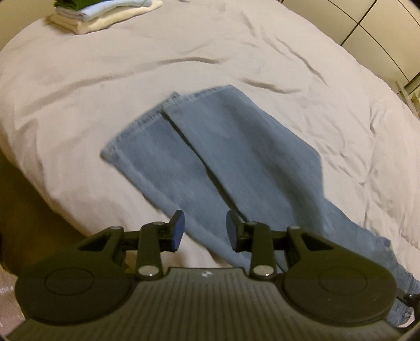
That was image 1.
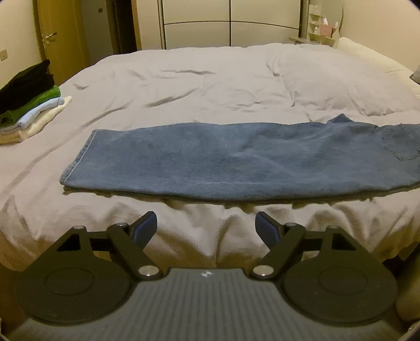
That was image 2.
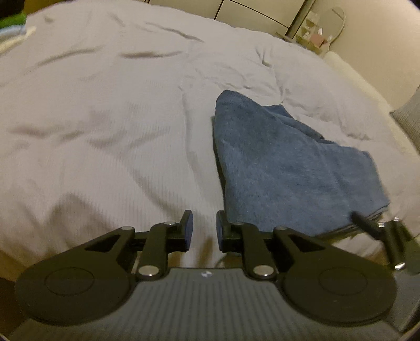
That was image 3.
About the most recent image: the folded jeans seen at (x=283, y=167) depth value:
25.1 cm
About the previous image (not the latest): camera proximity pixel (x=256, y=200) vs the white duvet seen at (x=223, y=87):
Pixel (x=256, y=200)
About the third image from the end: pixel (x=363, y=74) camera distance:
77.5 cm
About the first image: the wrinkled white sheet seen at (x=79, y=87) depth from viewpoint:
30.0 cm
